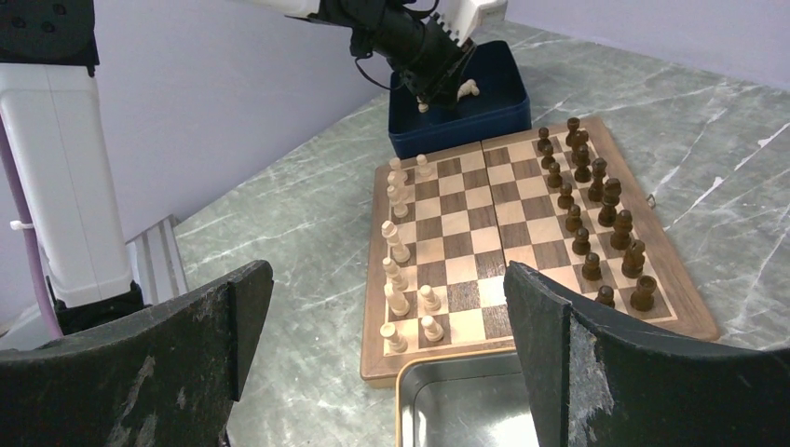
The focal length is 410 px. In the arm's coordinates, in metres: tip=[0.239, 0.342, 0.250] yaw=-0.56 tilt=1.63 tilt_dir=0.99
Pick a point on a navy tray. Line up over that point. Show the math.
Navy tray: at (489, 115)
Where the gripper would land: below the image
Offset right in the image ≈ 0.065 m
Offset up in the image ≈ 0.349 m
Image right, in the arm's axes = (cos(yaw), sin(yaw)) = (cos(-0.56), sin(-0.56)) = (0.847, -0.531)
Image up, in the arm's axes = (-sin(yaw), cos(yaw)) = (0.531, 0.847)
Move = offset right × image right + offset up × image up = 0.065 × (0.847, -0.531) + 0.349 × (0.531, 0.847) = (0.240, 0.261) m
New position = tip + move = (0.239, 0.342) + (0.240, 0.261) = (0.479, 0.603) m
Length of the move = √(0.240² + 0.261²) = 0.355 m
Lined up to begin with (within 0.02 m)? 0.355 ≥ 0.02, so no
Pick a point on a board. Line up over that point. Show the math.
Board: at (483, 219)
Where the gripper would land: below the image
Offset right in the image ≈ 0.034 m
Offset up in the image ≈ 0.211 m
Image right, in the arm's axes = (cos(yaw), sin(yaw)) = (cos(-0.56), sin(-0.56)) = (0.847, -0.531)
Image up, in the arm's axes = (-sin(yaw), cos(yaw)) = (0.531, 0.847)
Move = offset right × image right + offset up × image up = 0.034 × (0.847, -0.531) + 0.211 × (0.531, 0.847) = (0.141, 0.161) m
New position = tip + move = (0.239, 0.342) + (0.141, 0.161) = (0.380, 0.503) m
Length of the move = √(0.141² + 0.161²) = 0.214 m
Lined up to begin with (within 0.02 m)? 0.214 ≥ 0.02, so no
